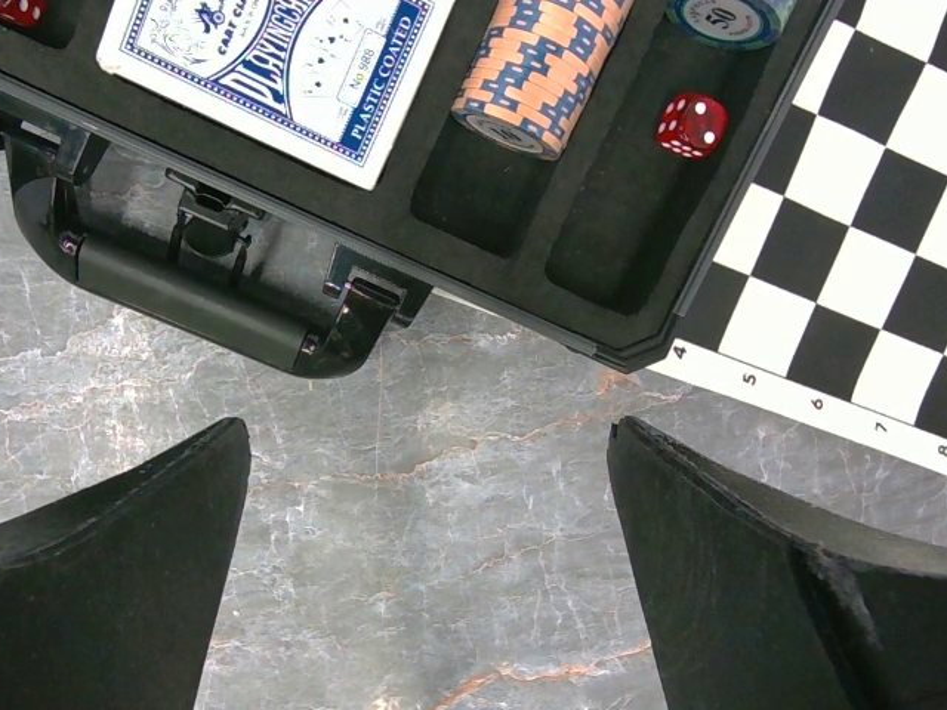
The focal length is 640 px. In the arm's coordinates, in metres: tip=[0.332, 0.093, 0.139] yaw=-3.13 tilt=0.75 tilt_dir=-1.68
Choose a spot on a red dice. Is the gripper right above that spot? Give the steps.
Red dice: at (688, 133)
Spot straight below the gripper: (398, 351)
Error right in the picture ~ 0.102 m
Error up in the picture ~ 0.084 m
Picture right, in the arm's axes = (cos(yaw), sin(yaw)) = (cos(-3.13), sin(-3.13)) = (-1.000, -0.012)
Picture up, in the arm's axes = (-sin(yaw), cos(yaw)) = (0.012, -1.000)
Move = error right * picture right + error up * picture up = 0.102 * (-1.000, -0.012) + 0.084 * (0.012, -1.000) = (-0.101, -0.085) m
Goal = tip + move = (0.332, 0.093) + (-0.101, -0.085) = (0.231, 0.008) m
Distance to move = sqrt((-0.101)**2 + (-0.085)**2) = 0.132 m
Lined up (within 0.02 m)? 0.132 >= 0.02, so no
